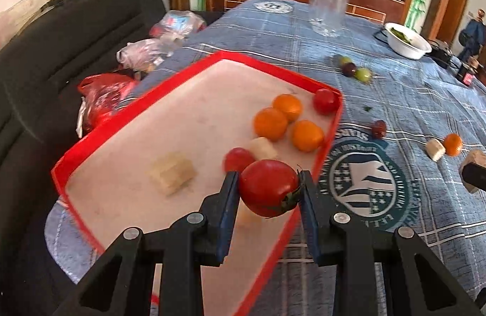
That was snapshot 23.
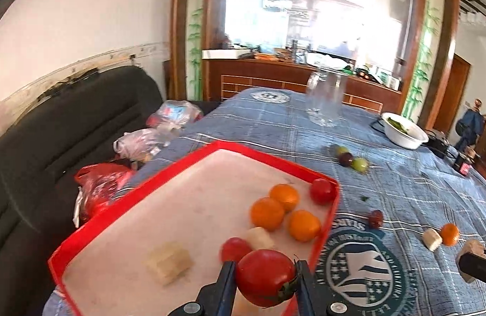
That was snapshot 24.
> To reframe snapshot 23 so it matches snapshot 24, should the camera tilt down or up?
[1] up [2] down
1
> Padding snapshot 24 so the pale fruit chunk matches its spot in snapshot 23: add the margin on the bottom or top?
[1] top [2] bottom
2
